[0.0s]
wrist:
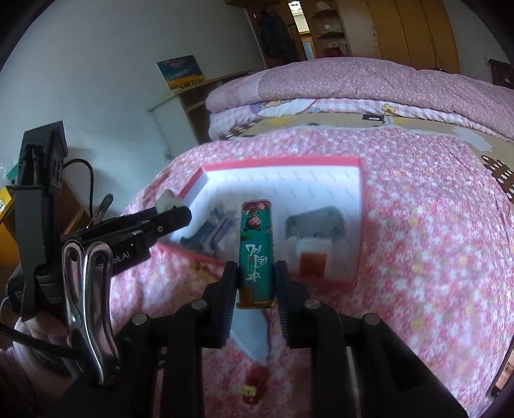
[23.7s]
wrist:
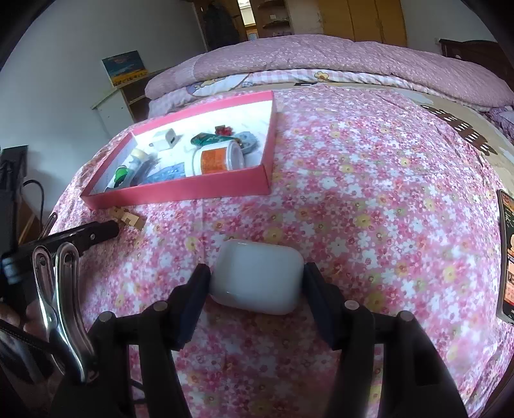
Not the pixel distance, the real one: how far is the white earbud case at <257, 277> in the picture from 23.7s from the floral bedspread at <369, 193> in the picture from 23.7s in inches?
about 4.5 inches
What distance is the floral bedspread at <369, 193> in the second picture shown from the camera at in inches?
about 5.7 inches
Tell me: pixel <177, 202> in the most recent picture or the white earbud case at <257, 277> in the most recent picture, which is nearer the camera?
the white earbud case at <257, 277> in the most recent picture
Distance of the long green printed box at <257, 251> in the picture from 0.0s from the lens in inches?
about 4.9 inches
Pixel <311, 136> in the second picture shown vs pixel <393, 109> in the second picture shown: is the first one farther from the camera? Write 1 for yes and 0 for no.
0
